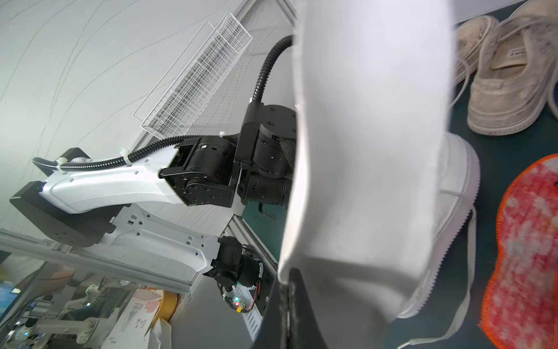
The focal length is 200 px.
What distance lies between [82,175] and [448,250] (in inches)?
19.83

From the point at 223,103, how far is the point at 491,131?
658mm

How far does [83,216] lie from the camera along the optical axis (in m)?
0.28

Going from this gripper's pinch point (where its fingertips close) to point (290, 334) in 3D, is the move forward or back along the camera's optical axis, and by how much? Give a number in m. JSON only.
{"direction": "back", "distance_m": 0.031}

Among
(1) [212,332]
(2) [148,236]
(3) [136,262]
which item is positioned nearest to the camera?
(2) [148,236]

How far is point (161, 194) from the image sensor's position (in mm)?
246

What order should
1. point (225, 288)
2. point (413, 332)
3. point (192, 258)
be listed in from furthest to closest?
point (225, 288)
point (192, 258)
point (413, 332)

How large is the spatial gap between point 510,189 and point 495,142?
0.08m

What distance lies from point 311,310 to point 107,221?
37.2 centimetres

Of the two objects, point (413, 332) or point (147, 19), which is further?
point (147, 19)

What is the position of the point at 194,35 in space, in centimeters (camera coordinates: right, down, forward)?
(-25.8, -36.9, 57.0)

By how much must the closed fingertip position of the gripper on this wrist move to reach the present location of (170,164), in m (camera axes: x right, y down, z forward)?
(-0.143, -0.059, 0.145)

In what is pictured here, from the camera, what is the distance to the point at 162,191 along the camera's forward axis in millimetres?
242

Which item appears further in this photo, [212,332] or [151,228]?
[212,332]

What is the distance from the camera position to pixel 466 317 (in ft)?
0.79

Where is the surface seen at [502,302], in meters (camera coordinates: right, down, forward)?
(0.248, 0.138, 0.220)

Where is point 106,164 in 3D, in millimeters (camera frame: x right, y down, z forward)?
(-224, -8, 248)

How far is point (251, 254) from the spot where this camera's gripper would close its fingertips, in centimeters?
49.3

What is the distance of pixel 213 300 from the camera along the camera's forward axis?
58.2 cm

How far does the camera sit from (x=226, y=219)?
74.7 cm

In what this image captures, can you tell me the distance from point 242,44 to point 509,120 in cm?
56.8

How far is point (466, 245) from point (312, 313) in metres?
0.32

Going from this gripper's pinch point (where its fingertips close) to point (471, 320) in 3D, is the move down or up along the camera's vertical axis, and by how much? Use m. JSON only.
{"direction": "down", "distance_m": 0.118}

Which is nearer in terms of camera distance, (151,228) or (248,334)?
(151,228)

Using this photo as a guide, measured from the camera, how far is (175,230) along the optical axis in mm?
380

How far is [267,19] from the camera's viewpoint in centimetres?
68.3

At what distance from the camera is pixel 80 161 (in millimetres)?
267
